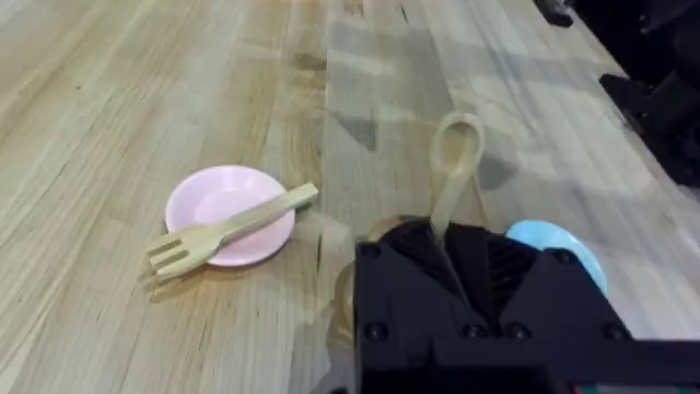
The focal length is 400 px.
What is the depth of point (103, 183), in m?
0.259
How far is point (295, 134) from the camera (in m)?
0.333
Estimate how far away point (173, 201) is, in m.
0.250
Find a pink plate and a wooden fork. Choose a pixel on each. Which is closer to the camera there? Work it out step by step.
Pink plate: pixel (224, 189), depth ≈ 27.1 cm
Wooden fork: pixel (181, 252), depth ≈ 22.2 cm
Comparison: 22.2 < 27.1
Closer to the camera: wooden fork
